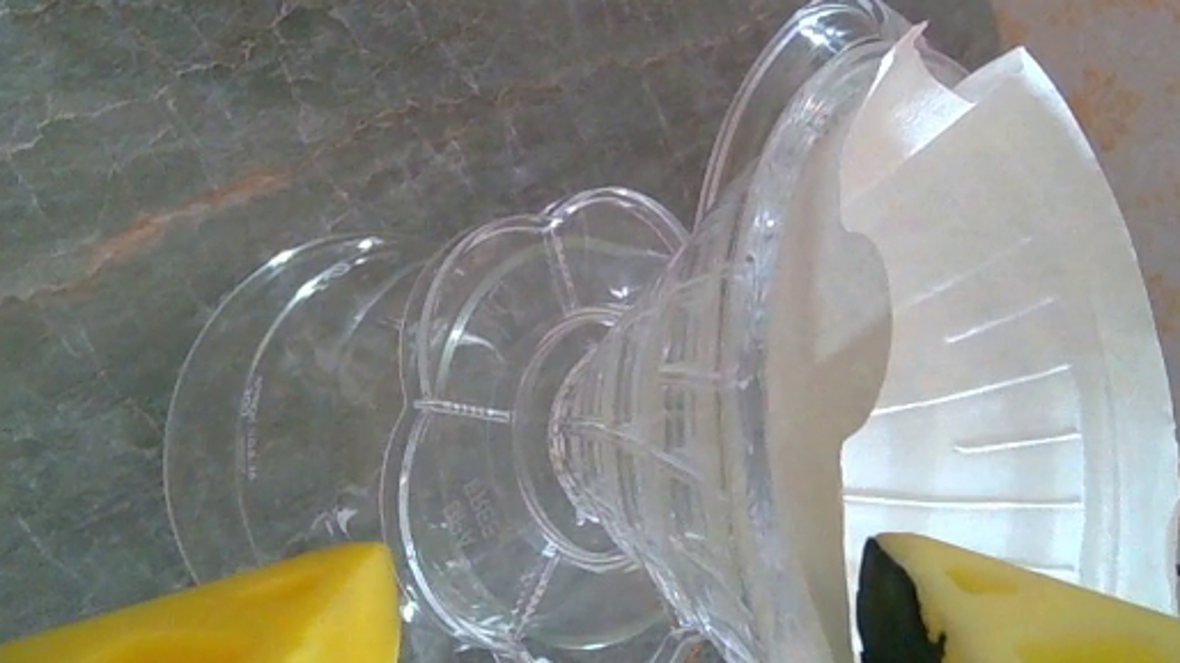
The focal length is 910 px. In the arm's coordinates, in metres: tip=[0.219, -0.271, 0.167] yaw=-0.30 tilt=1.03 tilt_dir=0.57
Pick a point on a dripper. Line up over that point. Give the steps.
Dripper: pixel (650, 455)
Going straight down, the gripper lands at: (626, 584)
Gap right in the picture ≈ 0.013 m
Gap up in the picture ≈ 0.013 m
Picture right, in the arm's axes = (cos(yaw), sin(yaw)) = (cos(-0.30), sin(-0.30)) = (0.955, -0.296)
Picture up, in the arm's axes = (-sin(yaw), cos(yaw)) = (0.296, 0.955)
Move = gap right × picture right + gap up × picture up = 0.013 × (0.955, -0.296) + 0.013 × (0.296, 0.955) = (0.016, 0.009) m
Goal = tip + move = (0.219, -0.271) + (0.016, 0.009) = (0.235, -0.262) m
Distance to move = √(0.016² + 0.009²) = 0.018 m
Already lined up (within 0.02 m)? 0.018 < 0.02, so yes
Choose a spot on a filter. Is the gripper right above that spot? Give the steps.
Filter: pixel (995, 363)
Going straight down, the gripper lands at: (626, 584)
Gap right in the picture ≈ 0.089 m
Gap up in the picture ≈ 0.031 m
Picture right, in the arm's axes = (cos(yaw), sin(yaw)) = (cos(-0.30), sin(-0.30)) = (0.955, -0.296)
Picture up, in the arm's axes = (-sin(yaw), cos(yaw)) = (0.296, 0.955)
Move = gap right × picture right + gap up × picture up = 0.089 × (0.955, -0.296) + 0.031 × (0.296, 0.955) = (0.094, 0.003) m
Goal = tip + move = (0.219, -0.271) + (0.094, 0.003) = (0.313, -0.268) m
Distance to move = √(0.094² + 0.003²) = 0.094 m
Lined up (within 0.02 m)? 0.094 ≥ 0.02, so no
